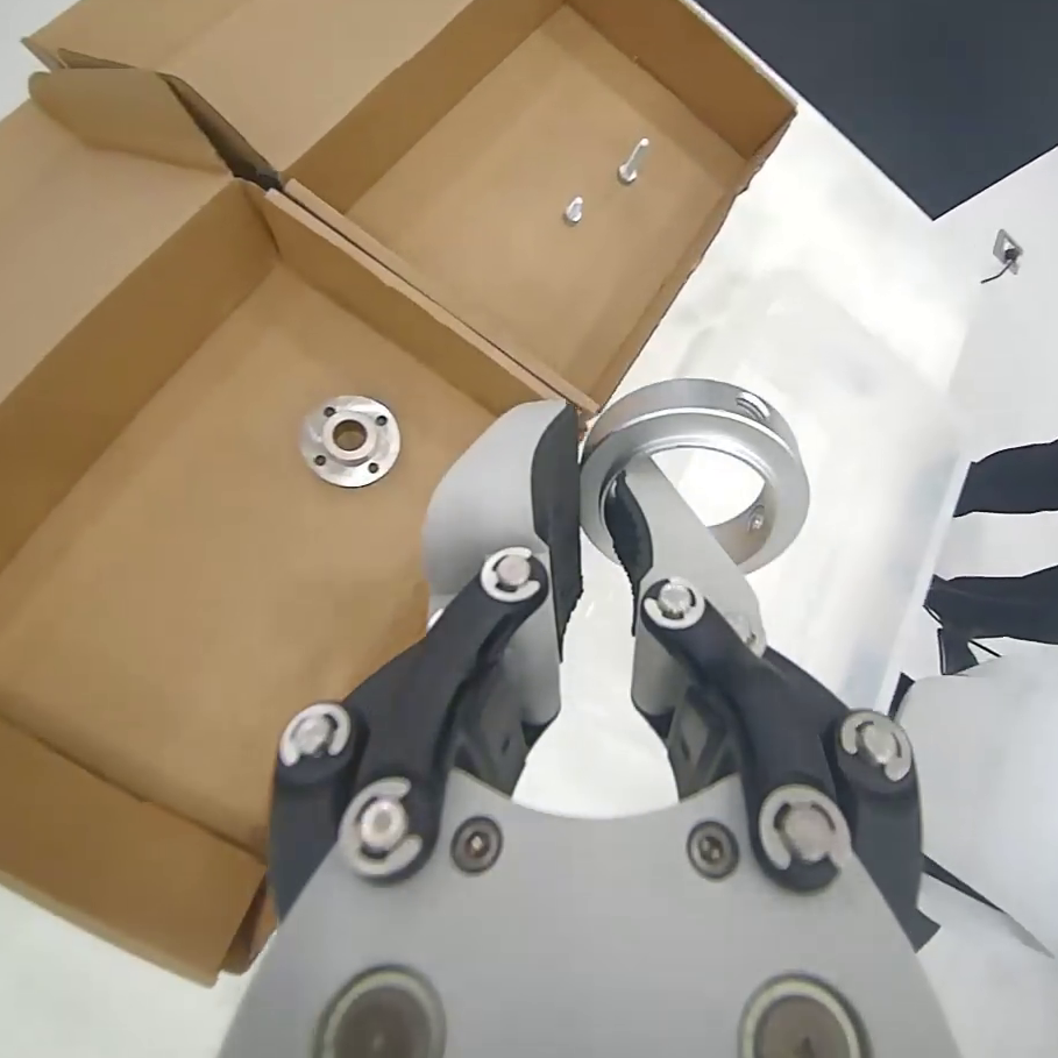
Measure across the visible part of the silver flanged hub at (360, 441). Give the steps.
Actual size: about 5.7 cm
Edge pixels: (299, 441), (399, 441)
Size in the image = 399 - 299 = 100 px
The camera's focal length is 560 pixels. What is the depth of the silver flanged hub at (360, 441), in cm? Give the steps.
Distance = focal length * actual size / size in the image = 560 * 5.7 / 100 = 31.9 cm
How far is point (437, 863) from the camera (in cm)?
5.5
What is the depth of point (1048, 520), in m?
1.61
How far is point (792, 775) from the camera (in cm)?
6.5
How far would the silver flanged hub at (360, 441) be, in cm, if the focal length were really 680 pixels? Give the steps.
Distance = focal length * actual size / size in the image = 680 * 5.7 / 100 = 38.8 cm
